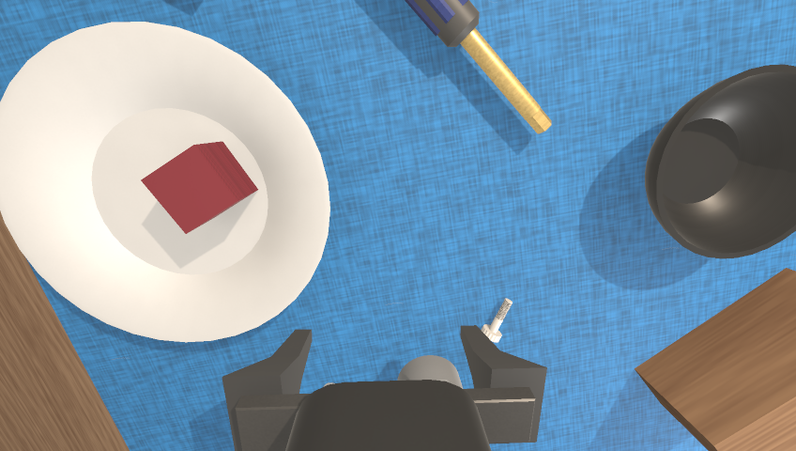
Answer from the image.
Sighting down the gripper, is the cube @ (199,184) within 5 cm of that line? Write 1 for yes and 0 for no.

0

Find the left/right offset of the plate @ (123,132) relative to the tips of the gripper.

12.8 cm to the left

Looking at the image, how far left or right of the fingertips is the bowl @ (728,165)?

18.9 cm to the right

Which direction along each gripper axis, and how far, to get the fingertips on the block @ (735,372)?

19.3 cm to the right, 4.3 cm down and 1.8 cm forward

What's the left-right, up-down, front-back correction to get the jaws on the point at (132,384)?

15.7 cm to the left, 6.5 cm down and 4.8 cm forward

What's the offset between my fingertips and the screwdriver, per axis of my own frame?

3.4 cm to the right, 12.8 cm up and 3.3 cm forward

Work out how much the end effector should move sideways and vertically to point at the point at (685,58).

15.5 cm to the right and 12.1 cm up

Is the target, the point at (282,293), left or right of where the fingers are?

left

